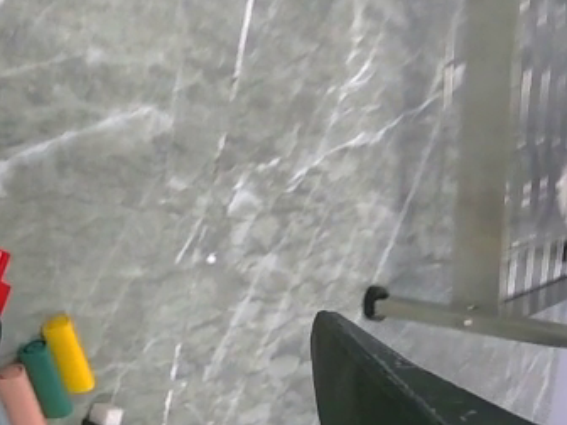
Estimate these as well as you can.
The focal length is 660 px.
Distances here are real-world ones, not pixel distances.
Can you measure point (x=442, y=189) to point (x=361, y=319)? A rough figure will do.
13 centimetres
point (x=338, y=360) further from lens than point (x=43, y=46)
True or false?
false
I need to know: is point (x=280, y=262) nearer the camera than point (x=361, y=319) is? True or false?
true
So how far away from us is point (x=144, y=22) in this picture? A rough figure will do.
27 centimetres
